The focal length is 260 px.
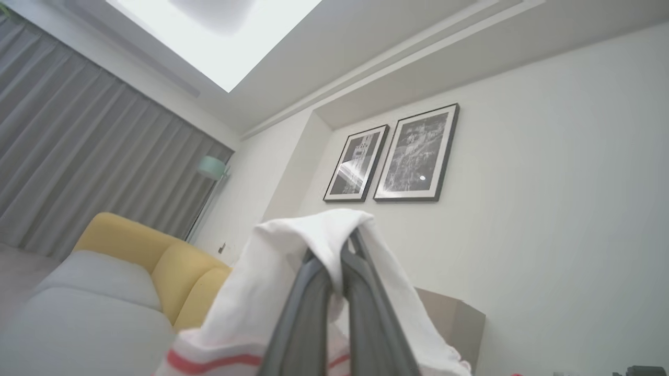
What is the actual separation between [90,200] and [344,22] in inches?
126.82

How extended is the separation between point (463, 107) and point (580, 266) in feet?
3.354

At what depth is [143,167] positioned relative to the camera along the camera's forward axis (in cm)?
310.9

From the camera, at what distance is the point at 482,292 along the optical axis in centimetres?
95.8

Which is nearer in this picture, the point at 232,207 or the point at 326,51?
the point at 326,51

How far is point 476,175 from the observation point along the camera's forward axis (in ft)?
3.978

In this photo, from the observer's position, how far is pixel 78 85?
2.697 metres

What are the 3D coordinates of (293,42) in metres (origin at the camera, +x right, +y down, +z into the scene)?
(-0.345, -1.320, 2.111)

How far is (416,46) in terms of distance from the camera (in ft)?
5.268

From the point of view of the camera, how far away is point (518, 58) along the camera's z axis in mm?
1300

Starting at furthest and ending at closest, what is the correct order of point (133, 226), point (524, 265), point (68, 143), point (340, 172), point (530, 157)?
point (68, 143) > point (133, 226) > point (340, 172) > point (530, 157) > point (524, 265)

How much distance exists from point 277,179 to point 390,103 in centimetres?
108.1

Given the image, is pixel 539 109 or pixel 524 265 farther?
pixel 539 109

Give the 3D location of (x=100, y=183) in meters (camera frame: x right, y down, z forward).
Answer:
(-2.675, -0.184, 2.814)

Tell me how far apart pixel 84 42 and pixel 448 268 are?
421.8 cm

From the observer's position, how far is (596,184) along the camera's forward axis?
0.863m

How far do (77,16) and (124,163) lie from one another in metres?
1.695

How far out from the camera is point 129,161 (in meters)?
3.008

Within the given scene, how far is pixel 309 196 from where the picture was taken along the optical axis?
2194 mm

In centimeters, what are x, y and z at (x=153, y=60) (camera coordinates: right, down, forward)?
(-220.0, -169.5, 300.3)

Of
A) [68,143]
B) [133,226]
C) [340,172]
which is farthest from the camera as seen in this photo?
[68,143]

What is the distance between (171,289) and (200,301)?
516 millimetres

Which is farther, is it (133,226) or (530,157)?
(133,226)
